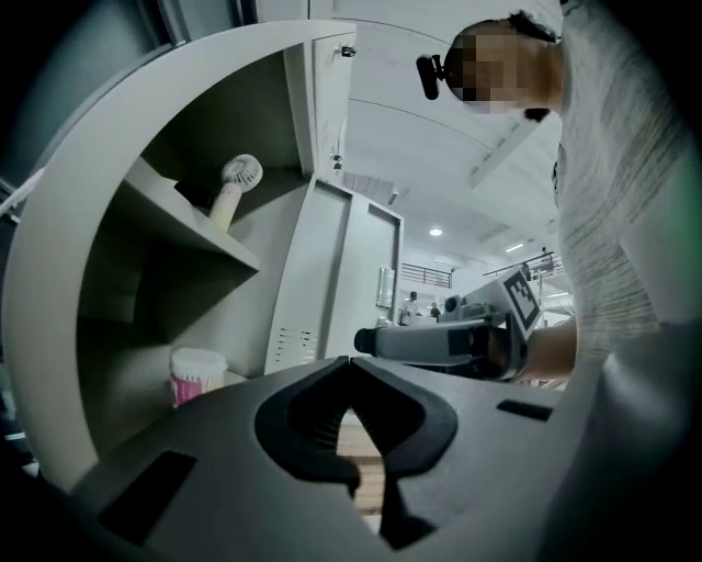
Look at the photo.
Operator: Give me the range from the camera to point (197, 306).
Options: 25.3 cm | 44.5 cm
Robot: 25.3 cm
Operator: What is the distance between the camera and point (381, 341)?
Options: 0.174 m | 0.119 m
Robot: 0.119 m
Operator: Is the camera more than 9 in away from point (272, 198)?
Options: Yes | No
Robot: Yes
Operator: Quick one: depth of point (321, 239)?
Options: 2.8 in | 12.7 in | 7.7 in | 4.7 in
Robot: 12.7 in
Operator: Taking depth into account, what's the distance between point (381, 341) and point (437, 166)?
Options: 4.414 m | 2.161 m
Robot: 2.161 m
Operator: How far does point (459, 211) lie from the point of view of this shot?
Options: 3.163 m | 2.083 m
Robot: 2.083 m
